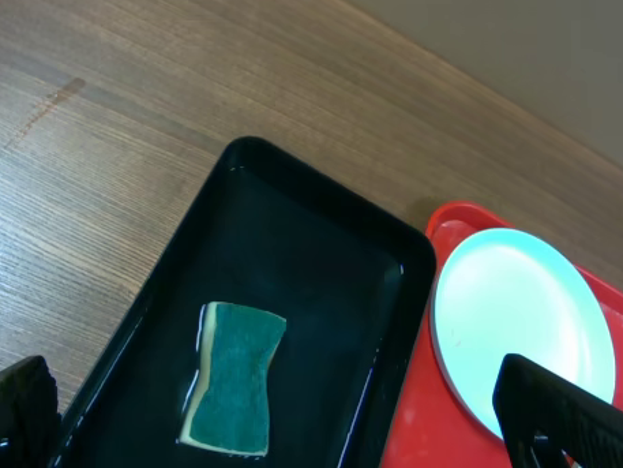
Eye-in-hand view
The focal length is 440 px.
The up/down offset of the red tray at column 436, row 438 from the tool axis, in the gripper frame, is 22.4 cm down.
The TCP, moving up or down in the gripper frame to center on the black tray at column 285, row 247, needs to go 9.9 cm down.
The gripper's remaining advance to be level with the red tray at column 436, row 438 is 15.9 cm.
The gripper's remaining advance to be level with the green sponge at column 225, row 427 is 11.6 cm.
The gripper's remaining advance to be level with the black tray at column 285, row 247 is 23.6 cm.
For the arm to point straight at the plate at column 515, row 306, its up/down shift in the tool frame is 17.1 cm down.
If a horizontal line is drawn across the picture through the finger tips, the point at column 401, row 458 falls below it.
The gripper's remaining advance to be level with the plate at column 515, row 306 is 25.5 cm.
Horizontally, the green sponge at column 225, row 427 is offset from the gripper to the left.
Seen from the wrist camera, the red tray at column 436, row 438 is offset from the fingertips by 12.4 cm right.
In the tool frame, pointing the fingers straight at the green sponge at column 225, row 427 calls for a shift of 3.0 cm left and 15.8 cm down.
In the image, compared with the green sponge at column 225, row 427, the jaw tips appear higher.
